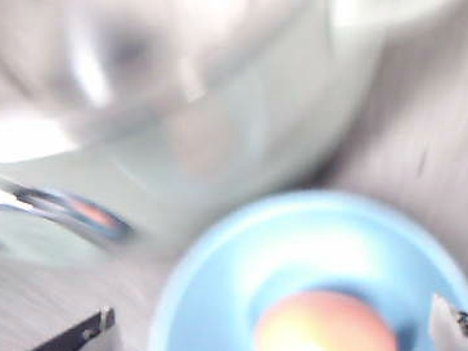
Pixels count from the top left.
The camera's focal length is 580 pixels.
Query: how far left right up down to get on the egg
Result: right: 1.7 cm and down: 5.5 cm
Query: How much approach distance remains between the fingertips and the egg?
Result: around 7.4 cm
